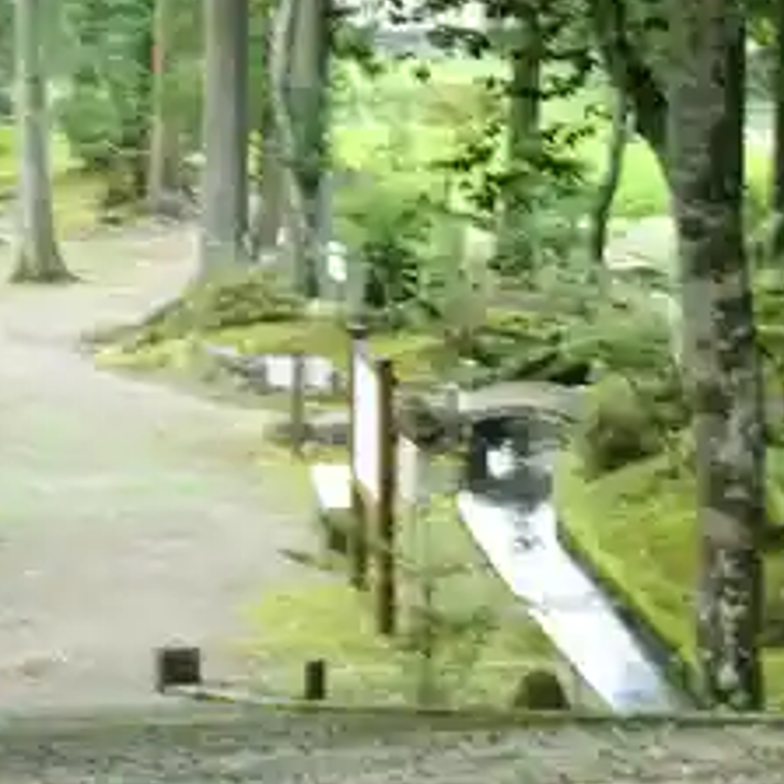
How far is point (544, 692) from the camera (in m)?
9.469
